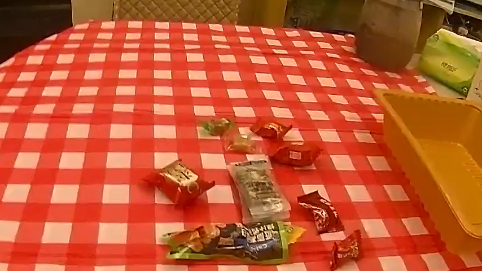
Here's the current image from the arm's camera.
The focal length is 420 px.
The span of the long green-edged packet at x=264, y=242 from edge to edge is 0.032m.
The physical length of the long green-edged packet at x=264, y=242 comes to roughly 0.116m.
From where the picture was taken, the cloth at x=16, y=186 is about 0.435m away.
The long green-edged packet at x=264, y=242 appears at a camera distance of 0.380m.
